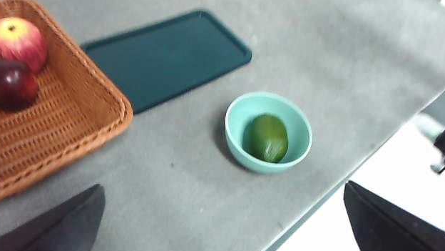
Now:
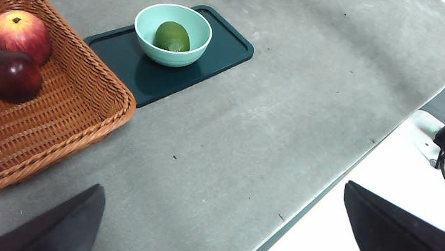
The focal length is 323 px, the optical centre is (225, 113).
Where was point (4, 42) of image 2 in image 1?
[0, 51]
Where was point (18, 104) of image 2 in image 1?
[15, 113]
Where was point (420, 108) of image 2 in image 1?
[422, 110]
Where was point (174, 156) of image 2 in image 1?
[172, 165]
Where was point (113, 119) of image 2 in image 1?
[109, 128]
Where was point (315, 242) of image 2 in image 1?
[315, 250]
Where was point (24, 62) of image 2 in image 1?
[20, 71]
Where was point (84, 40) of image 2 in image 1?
[80, 46]
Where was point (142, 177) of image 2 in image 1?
[139, 186]
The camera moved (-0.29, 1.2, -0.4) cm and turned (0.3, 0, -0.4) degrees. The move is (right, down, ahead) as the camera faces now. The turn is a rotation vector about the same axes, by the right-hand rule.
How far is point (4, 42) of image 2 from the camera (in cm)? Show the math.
Same point in image 1: (0, 51)
Lens distortion: small
Corrected for the turn = (0, 51) rotated by (-0.3, 0, 0.4) degrees = (1, 51)
Shift in y = 51 − 42 = 9 px, too small to triangulate
Estimated depth ≈ 41.2 cm
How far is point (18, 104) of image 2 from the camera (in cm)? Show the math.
Same point in image 1: (15, 113)
Lens distortion: small
Corrected for the turn = (15, 113) rotated by (-0.3, 0, 0.4) degrees = (15, 113)
Shift in y = 113 − 104 = 9 px, too small to triangulate
Estimated depth ≈ 42.5 cm
